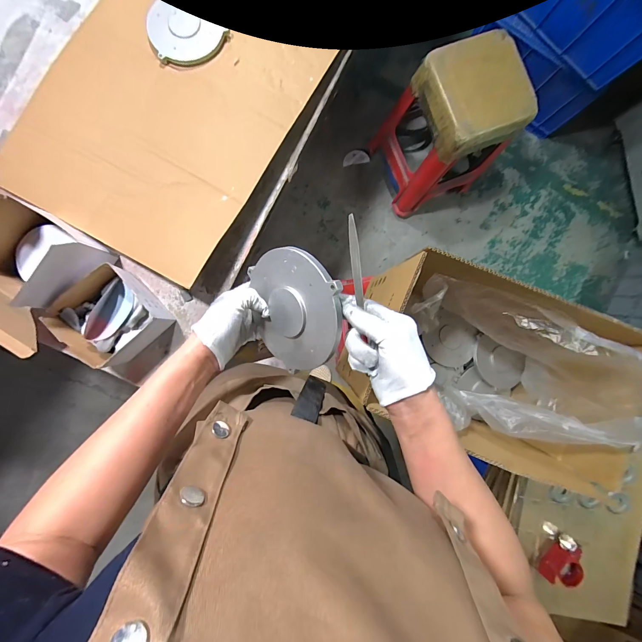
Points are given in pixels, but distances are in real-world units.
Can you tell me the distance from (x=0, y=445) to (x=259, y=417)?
1.839 m

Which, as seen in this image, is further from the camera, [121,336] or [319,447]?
[121,336]

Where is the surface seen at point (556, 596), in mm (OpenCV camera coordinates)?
(821, 960, 1089)

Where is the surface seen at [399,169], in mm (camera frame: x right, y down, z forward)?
(324, -627, 1290)

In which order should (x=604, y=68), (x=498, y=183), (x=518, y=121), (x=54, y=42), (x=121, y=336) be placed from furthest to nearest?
(x=498, y=183) > (x=604, y=68) > (x=518, y=121) > (x=54, y=42) > (x=121, y=336)

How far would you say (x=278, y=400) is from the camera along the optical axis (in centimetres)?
40.1

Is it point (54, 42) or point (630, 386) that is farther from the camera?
point (54, 42)

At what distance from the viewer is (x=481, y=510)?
0.975 feet

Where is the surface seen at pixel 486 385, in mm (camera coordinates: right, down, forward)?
(411, 161, 777)

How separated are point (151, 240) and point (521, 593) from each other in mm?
740

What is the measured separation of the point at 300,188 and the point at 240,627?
4.837 ft

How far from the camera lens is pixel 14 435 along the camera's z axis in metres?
1.386

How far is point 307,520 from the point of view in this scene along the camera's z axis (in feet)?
0.599

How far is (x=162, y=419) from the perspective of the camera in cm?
32.6

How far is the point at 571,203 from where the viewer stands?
176.6 cm

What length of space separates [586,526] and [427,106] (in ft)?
5.159

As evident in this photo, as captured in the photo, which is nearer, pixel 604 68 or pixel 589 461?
pixel 589 461

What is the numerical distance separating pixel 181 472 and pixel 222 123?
0.657 metres

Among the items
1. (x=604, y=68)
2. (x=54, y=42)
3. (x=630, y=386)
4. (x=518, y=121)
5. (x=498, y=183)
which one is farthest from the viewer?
(x=498, y=183)

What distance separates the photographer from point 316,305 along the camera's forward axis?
335 millimetres

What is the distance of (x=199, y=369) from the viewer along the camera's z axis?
0.348 m

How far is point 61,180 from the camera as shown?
1.959 ft

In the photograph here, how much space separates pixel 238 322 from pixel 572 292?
199.4cm
